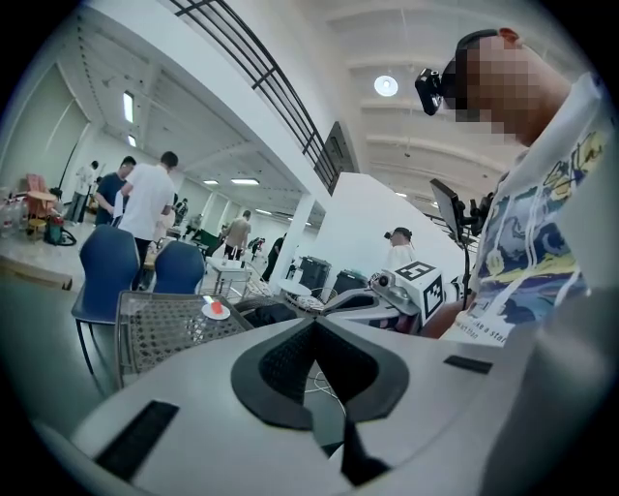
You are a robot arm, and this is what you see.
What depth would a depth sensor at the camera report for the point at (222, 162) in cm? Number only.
309
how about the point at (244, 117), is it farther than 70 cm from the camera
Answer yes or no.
yes
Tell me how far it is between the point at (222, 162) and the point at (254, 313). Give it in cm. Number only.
380
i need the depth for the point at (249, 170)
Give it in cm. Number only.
317
